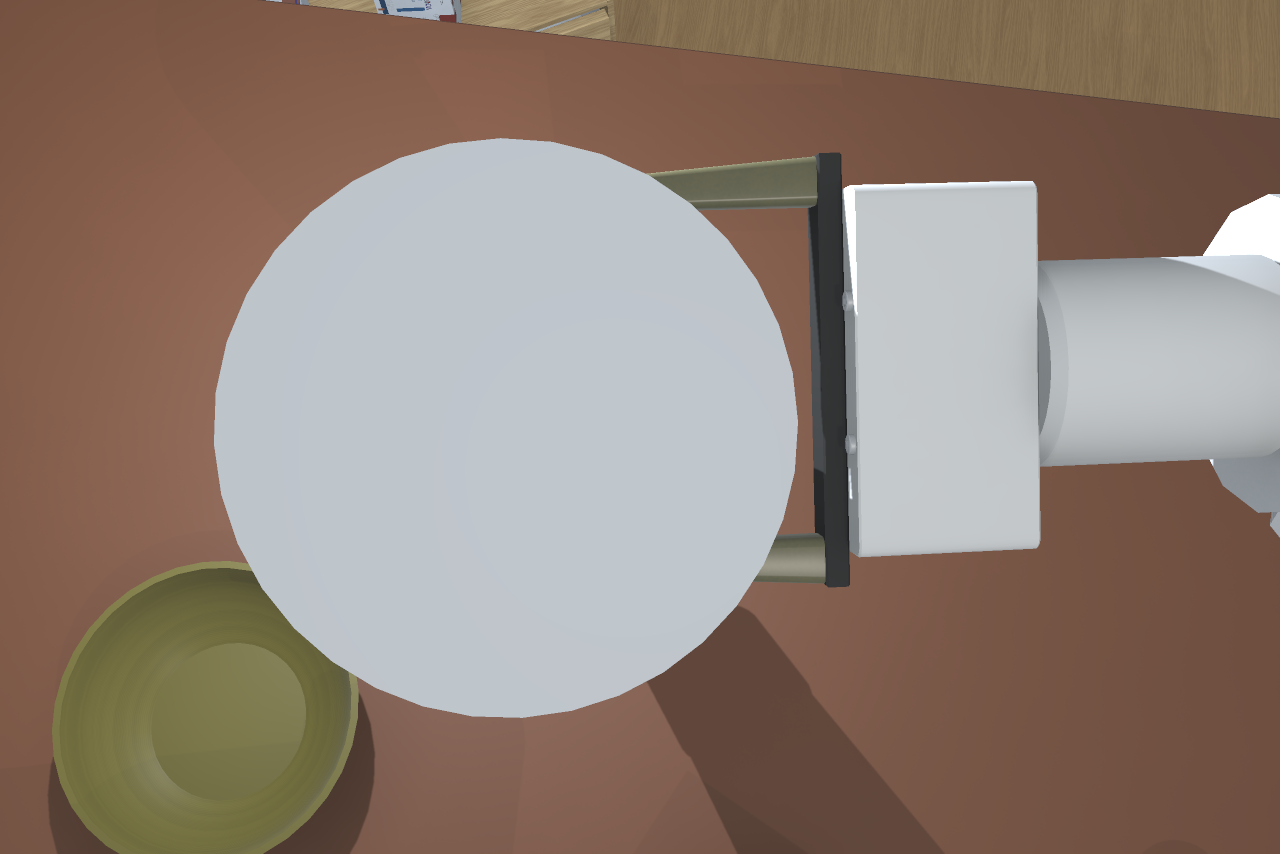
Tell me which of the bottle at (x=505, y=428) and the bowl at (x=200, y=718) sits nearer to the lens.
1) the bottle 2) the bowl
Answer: 1) the bottle
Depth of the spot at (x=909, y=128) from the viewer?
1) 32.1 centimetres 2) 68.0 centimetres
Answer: 2) 68.0 centimetres
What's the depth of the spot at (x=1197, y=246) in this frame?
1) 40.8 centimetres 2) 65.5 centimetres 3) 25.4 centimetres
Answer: 2) 65.5 centimetres
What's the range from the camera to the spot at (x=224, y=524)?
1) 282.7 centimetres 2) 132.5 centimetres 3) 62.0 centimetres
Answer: 3) 62.0 centimetres
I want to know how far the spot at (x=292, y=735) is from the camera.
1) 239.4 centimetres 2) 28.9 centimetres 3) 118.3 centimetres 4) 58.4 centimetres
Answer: 4) 58.4 centimetres
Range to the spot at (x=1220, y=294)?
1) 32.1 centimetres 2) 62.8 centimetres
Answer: 1) 32.1 centimetres
